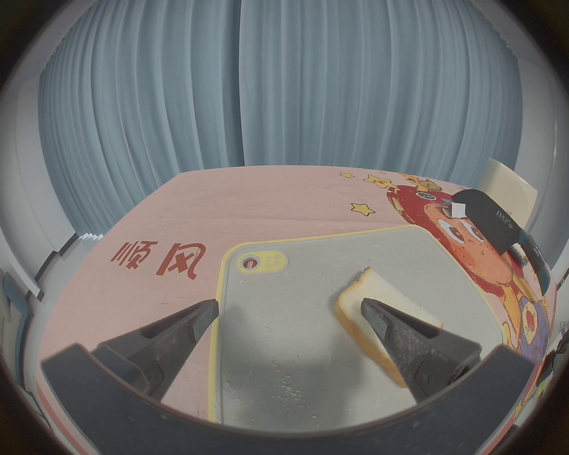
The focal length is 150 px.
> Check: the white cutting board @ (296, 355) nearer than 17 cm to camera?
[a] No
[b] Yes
b
